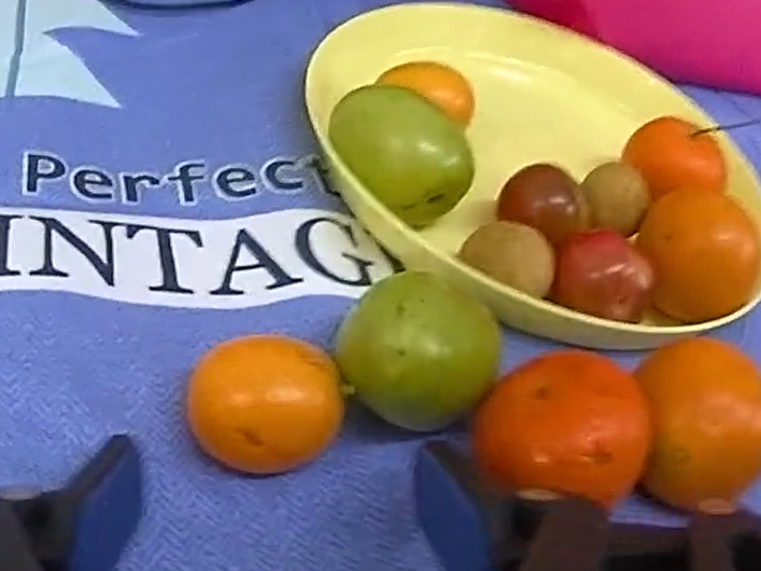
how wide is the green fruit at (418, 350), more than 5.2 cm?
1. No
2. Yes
1
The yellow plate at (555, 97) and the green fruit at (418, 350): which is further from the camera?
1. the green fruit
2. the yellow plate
2
